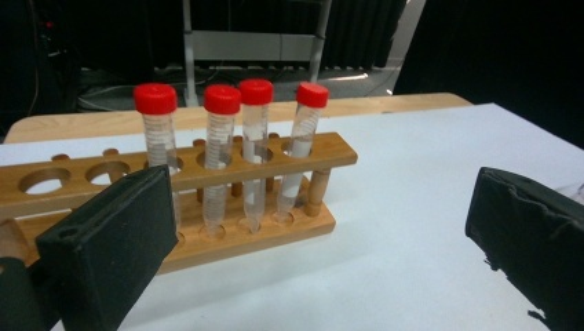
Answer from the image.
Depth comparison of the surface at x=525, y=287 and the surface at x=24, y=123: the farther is the surface at x=24, y=123.
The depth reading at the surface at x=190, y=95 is 1.64 metres.
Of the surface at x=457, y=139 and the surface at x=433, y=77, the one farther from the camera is the surface at x=433, y=77.
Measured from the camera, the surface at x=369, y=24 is 2.33 metres away.
